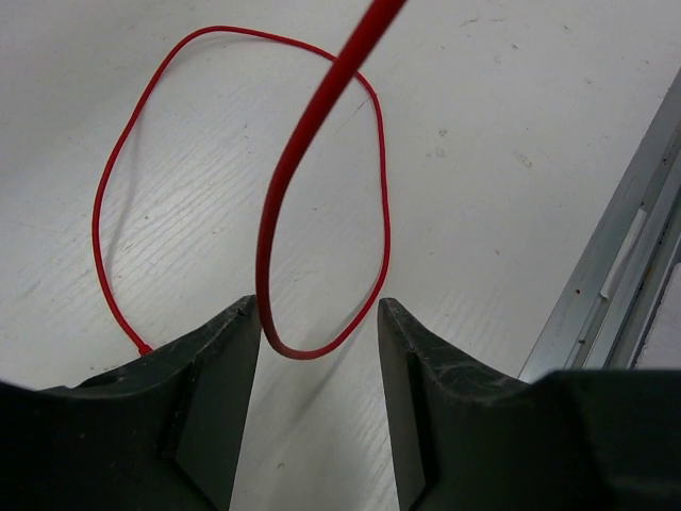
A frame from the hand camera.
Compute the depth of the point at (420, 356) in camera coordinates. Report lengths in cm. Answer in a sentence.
From the lens, the point at (420, 356) is about 9.0 cm away.
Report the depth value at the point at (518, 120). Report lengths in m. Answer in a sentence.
The point at (518, 120) sits 0.267 m from the camera.
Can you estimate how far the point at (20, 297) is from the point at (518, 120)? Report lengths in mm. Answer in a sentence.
A straight line from the point at (518, 120) to the point at (20, 297) would be 295 mm long.
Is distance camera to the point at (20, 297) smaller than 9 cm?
No
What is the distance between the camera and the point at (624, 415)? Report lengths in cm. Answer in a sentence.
The camera is separated from the point at (624, 415) by 3.2 cm.
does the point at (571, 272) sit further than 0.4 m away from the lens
No
